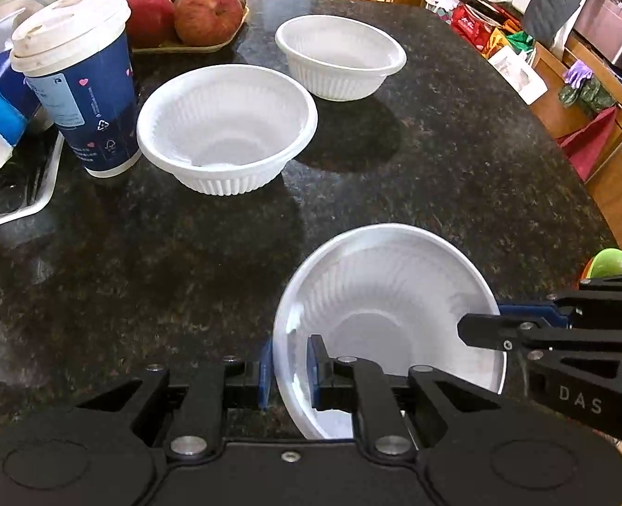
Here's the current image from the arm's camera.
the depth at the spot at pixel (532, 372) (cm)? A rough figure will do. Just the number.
12

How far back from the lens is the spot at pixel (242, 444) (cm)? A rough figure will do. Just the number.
6

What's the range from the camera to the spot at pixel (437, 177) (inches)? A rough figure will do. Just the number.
12

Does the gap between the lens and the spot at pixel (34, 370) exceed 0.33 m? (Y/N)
N.

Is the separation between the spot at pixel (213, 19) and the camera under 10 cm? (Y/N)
N.

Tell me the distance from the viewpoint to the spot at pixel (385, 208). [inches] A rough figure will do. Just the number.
11

